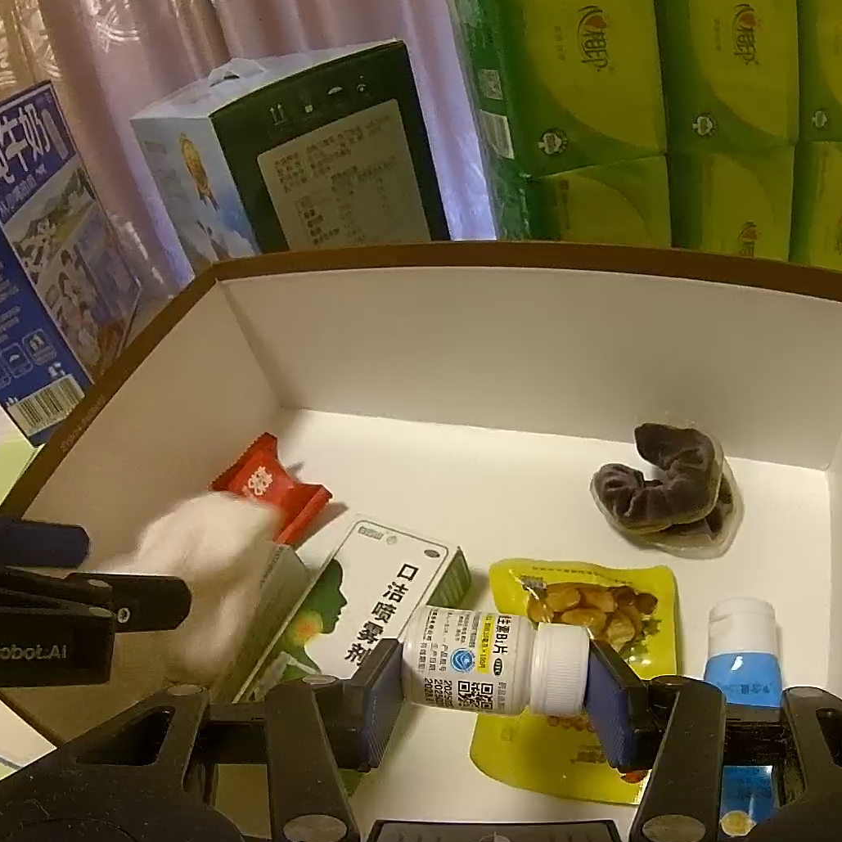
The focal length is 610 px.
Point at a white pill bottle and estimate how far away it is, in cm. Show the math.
Pixel: (479, 663)
Edges: (488, 712), (498, 612)
Span in pixels = √((498 − 488)² + (712 − 612)²) = 100 px
True span ≈ 2.3 cm
Depth = focal length × true span / span in pixels = 610 × 2.3 / 100 = 14.0 cm
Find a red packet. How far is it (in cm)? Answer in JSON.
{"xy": [260, 478], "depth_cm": 31.2}
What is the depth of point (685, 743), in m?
0.075
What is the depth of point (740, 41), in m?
0.218
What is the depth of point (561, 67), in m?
0.224
